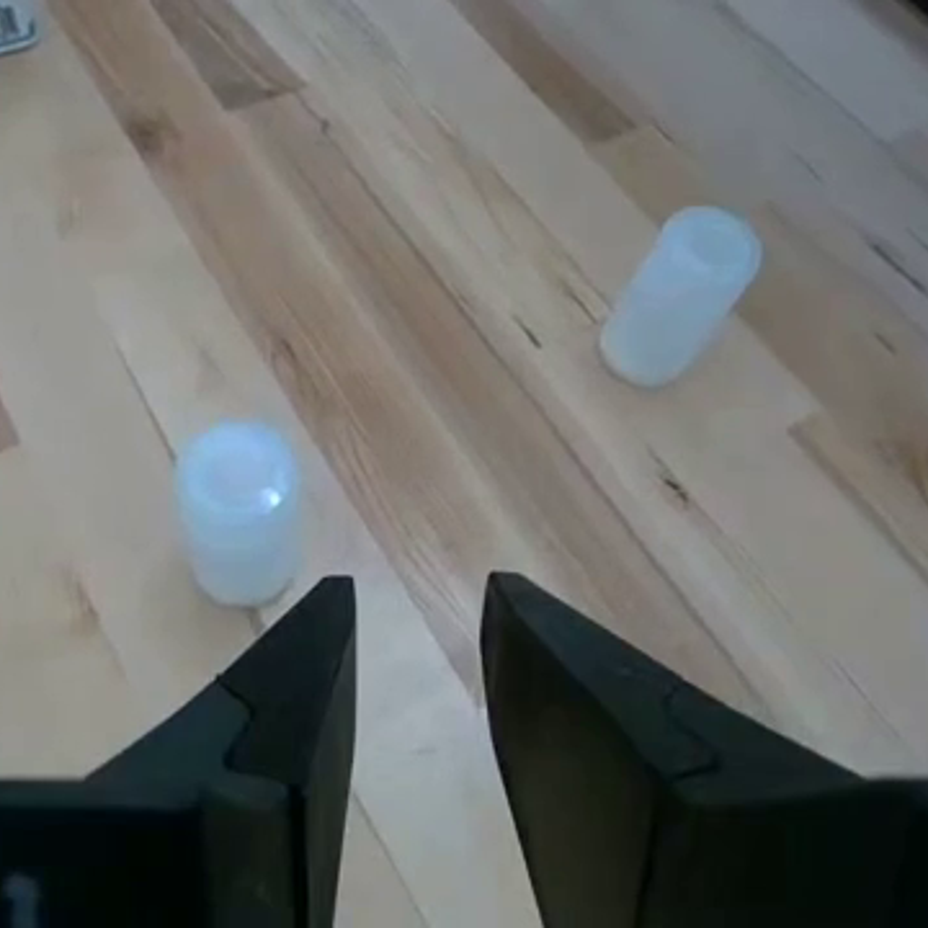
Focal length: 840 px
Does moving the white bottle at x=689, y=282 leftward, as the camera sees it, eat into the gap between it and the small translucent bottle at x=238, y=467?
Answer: Yes
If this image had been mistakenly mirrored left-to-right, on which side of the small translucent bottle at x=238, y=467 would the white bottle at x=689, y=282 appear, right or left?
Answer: Left
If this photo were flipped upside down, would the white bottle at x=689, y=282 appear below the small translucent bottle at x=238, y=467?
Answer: Yes
